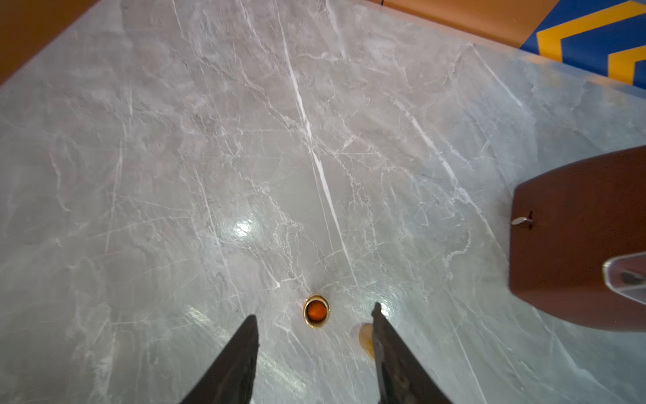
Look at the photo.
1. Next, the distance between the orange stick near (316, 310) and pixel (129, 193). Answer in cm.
22.5 cm
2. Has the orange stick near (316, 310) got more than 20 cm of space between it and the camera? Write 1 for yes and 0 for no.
0
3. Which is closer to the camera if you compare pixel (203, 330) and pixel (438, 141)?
Pixel (203, 330)
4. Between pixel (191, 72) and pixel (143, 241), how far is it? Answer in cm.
19.9 cm
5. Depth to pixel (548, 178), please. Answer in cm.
19.3 cm
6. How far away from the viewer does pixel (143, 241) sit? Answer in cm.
21.7 cm
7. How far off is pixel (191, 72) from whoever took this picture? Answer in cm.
28.6 cm
